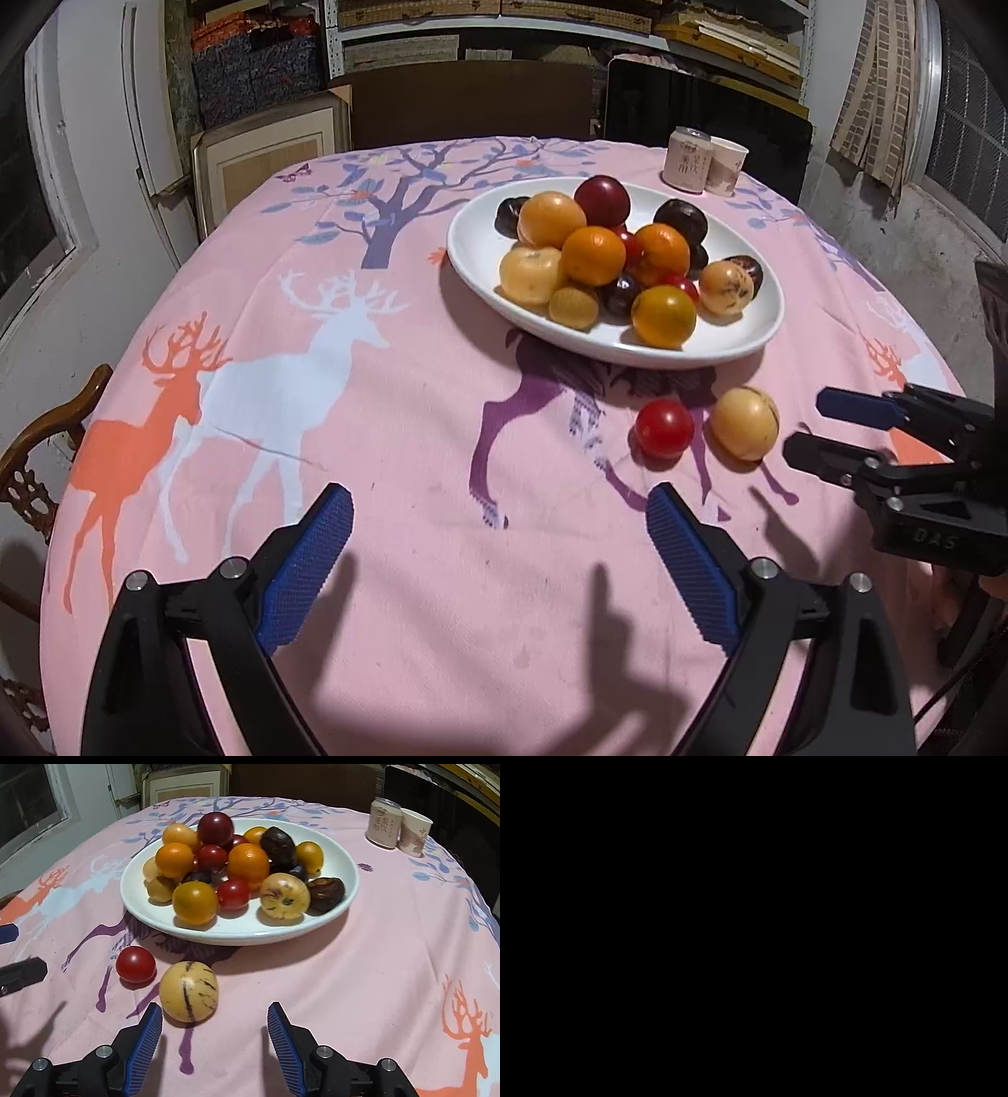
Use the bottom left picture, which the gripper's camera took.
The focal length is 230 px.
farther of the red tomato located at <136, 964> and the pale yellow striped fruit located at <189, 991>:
the red tomato
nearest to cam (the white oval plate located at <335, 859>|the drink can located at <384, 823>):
the white oval plate
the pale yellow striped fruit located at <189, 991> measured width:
3.8 cm
